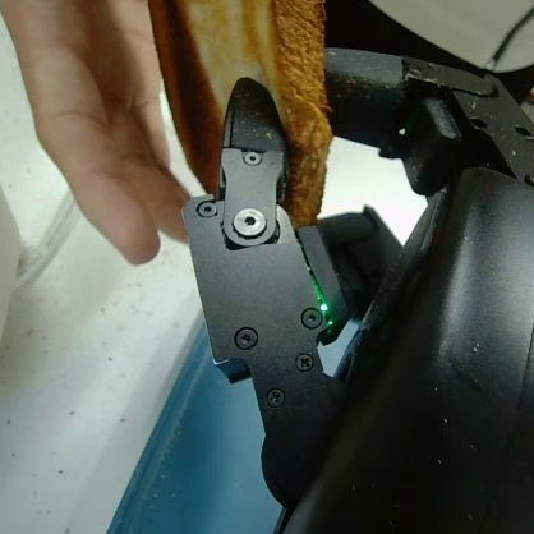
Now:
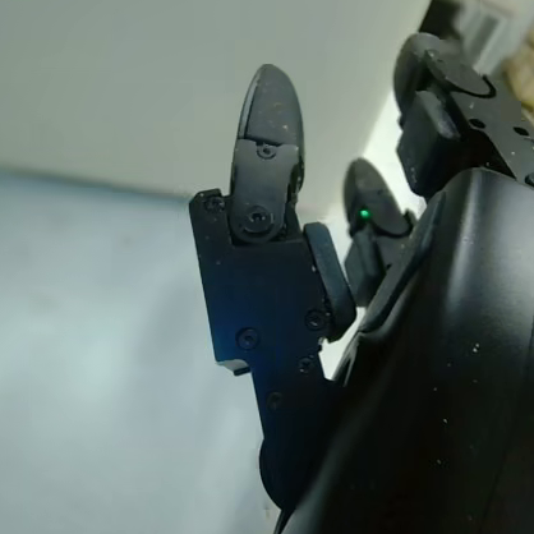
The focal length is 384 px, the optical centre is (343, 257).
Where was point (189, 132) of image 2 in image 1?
out of view
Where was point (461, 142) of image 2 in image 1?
on the gripper
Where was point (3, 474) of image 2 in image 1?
out of view
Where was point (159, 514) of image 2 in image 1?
out of view
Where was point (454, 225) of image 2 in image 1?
on the gripper
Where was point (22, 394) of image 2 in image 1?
out of view
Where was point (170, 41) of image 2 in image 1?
out of view
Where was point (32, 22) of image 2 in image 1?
out of view
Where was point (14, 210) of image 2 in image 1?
out of view
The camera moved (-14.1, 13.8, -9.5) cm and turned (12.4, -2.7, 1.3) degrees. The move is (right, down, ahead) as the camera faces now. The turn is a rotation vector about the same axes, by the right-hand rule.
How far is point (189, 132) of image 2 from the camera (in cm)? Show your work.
Same point in image 1: out of view, so can't triangulate
Depth ≈ 23.3 cm
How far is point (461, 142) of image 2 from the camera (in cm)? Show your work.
Same point in image 1: it moves with the camera, so can't triangulate
Depth ≈ 9.4 cm
